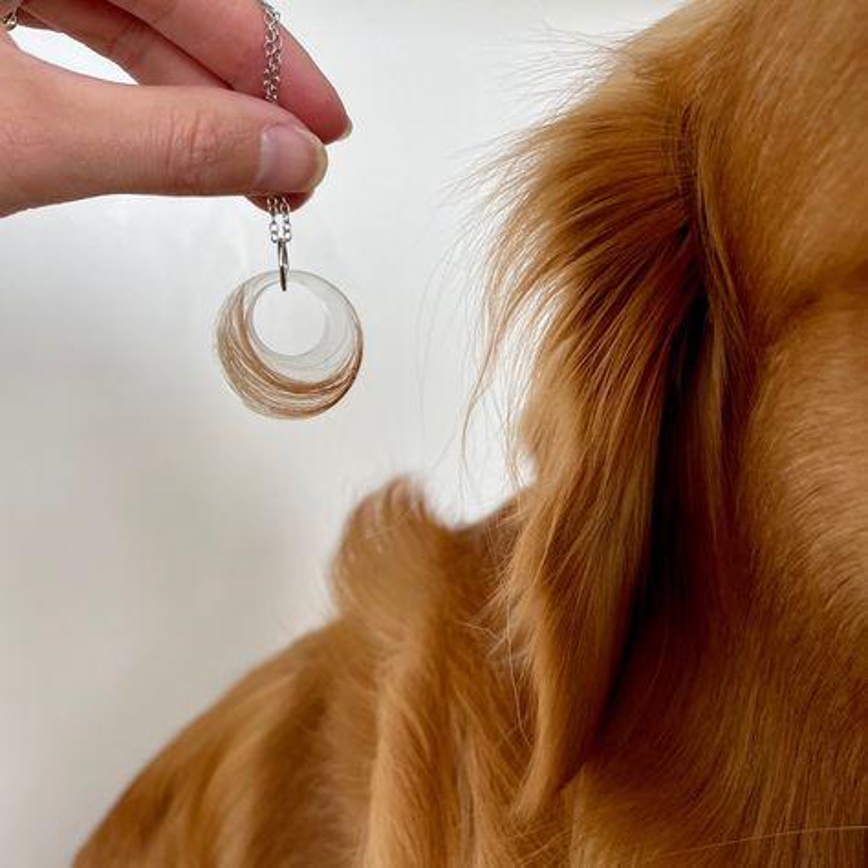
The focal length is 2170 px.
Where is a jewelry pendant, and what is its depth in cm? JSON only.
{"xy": [281, 368], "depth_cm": 37.3}
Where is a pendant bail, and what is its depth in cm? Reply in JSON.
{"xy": [282, 262], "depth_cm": 37.3}
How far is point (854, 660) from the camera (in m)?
0.353
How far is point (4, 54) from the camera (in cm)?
33.7
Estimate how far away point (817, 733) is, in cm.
36.5
